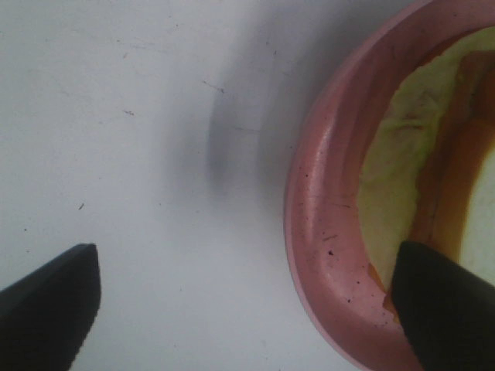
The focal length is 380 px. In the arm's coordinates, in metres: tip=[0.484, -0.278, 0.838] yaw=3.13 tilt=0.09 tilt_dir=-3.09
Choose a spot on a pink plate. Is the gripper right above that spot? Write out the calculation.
Pink plate: pixel (341, 297)
Going straight down, the gripper lands at: (230, 175)
Offset right in the picture ~ 0.062 m
Offset up in the picture ~ -0.070 m
Picture right, in the arm's axes = (cos(yaw), sin(yaw)) = (cos(3.13), sin(3.13)) = (-1.000, 0.012)
Picture up, in the arm's axes = (-sin(yaw), cos(yaw)) = (-0.012, -1.000)
Move = offset right * picture right + offset up * picture up = 0.062 * (-1.000, 0.012) + (-0.070) * (-0.012, -1.000) = (-0.061, 0.071) m
Goal = tip + move = (0.484, -0.278) + (-0.061, 0.071) = (0.423, -0.207) m
Length of the move = sqrt((-0.061)**2 + 0.071**2) = 0.094 m
Lined up (within 0.02 m)? 0.094 >= 0.02, so no
